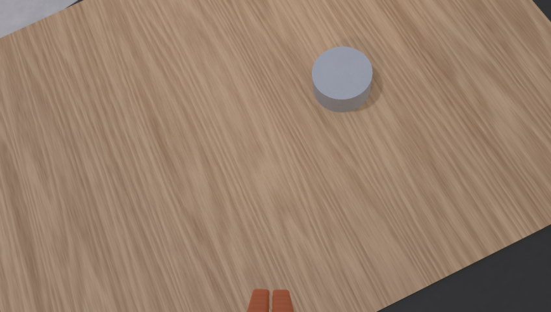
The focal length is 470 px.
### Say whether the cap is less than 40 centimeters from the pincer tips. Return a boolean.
true

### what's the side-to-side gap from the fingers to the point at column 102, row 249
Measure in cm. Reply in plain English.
Should be 10.8 centimeters to the left.

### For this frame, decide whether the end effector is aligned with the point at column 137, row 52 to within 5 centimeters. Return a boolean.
false

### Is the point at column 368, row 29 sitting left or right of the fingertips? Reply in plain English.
Hmm, right.

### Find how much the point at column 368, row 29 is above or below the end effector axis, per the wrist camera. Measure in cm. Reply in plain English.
Offset is 6.4 centimeters up.

